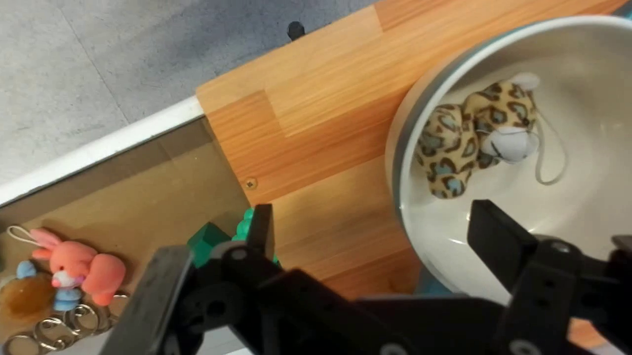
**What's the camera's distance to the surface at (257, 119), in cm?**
20.5 centimetres

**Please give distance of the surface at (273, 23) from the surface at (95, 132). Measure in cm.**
44.8 centimetres

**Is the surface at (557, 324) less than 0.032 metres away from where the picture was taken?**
no

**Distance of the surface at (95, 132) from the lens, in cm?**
77.9 centimetres

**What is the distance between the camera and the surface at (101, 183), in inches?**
12.1 inches

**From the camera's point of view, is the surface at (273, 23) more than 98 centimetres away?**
no

